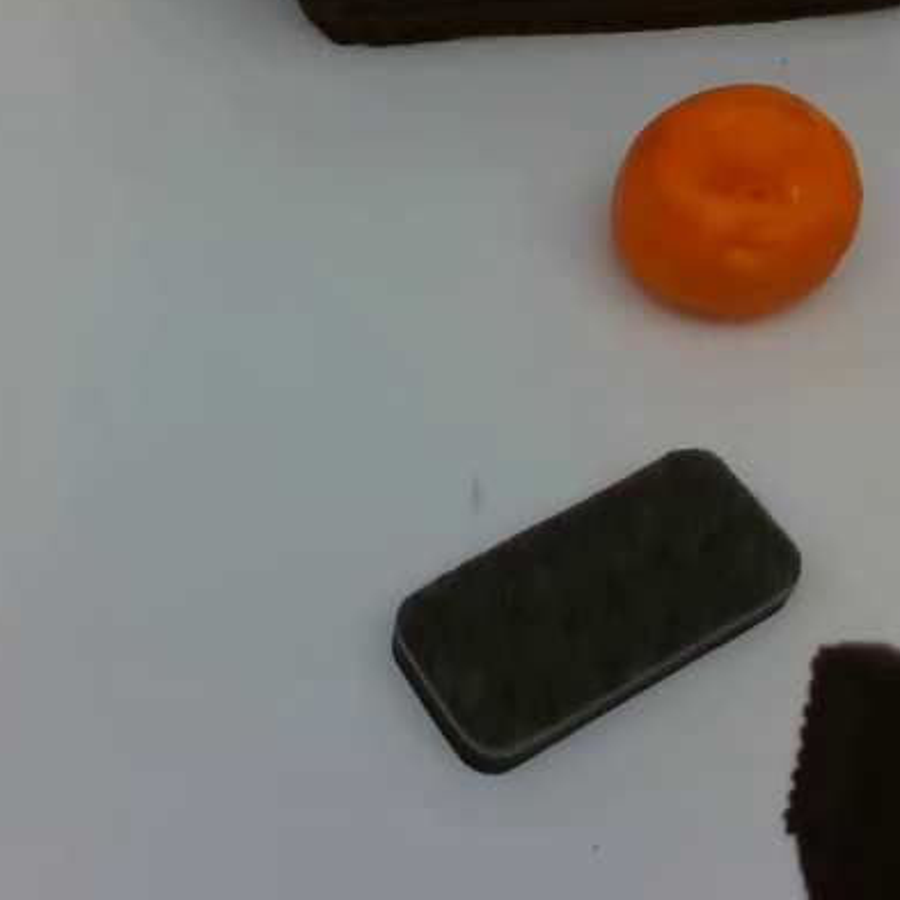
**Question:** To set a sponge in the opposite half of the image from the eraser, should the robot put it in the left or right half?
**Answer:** Left

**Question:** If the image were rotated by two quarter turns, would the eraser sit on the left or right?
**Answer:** Left

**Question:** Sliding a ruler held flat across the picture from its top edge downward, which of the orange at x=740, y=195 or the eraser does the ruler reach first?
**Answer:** The orange

